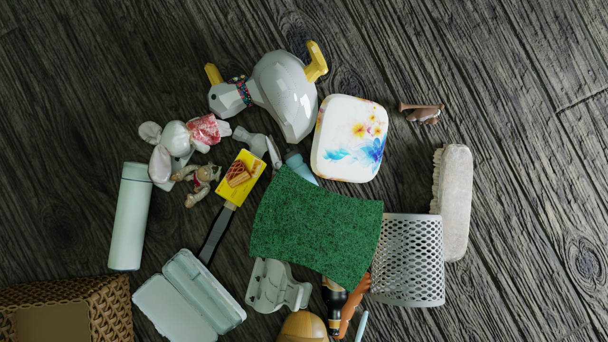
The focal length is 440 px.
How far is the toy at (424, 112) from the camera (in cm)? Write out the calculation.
Edges: (398, 105), (443, 108)
Real span parallel to the image plane ~ 10.4 cm
Span in pixels = sqrt((443 - 398)**2 + (108 - 105)**2) = 45 px
Depth = focal length * real span / span in pixels = 440 * 10.4 / 45 = 101.7 cm
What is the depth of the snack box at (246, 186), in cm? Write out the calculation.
Edges: (255, 155), (226, 200)
Real span parallel to the image plane ~ 11.1 cm
Span in pixels = sqrt((255 - 226)**2 + (200 - 155)**2) = 54 px
Depth = focal length * real span / span in pixels = 440 * 11.1 / 54 = 90.4 cm
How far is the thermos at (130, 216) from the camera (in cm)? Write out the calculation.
Edges: (139, 162), (123, 271)
Real span parallel to the image plane ~ 23.5 cm
Span in pixels = sqrt((139 - 123)**2 + (271 - 162)**2) = 110 px
Depth = focal length * real span / span in pixels = 440 * 23.5 / 110 = 94.0 cm
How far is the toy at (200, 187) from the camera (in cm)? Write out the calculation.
Edges: (220, 166), (186, 207)
Real span parallel to the image plane ~ 11.6 cm
Span in pixels = sqrt((220 - 186)**2 + (207 - 166)**2) = 53 px
Depth = focal length * real span / span in pixels = 440 * 11.6 / 53 = 96.3 cm
